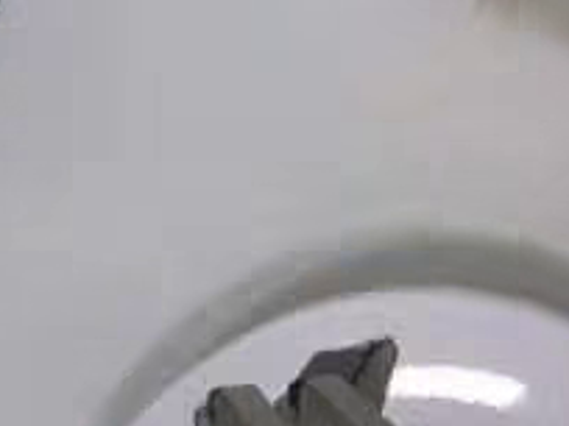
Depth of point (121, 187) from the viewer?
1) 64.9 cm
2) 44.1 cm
2) 44.1 cm
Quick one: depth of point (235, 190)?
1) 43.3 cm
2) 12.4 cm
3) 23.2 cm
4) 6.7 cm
1) 43.3 cm
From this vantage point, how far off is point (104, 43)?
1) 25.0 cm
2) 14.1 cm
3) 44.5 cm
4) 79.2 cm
3) 44.5 cm
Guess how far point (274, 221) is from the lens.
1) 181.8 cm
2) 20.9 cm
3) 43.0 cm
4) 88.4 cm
3) 43.0 cm
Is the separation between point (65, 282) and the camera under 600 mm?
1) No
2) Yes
2) Yes
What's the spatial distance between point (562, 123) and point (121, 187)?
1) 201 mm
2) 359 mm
1) 201 mm
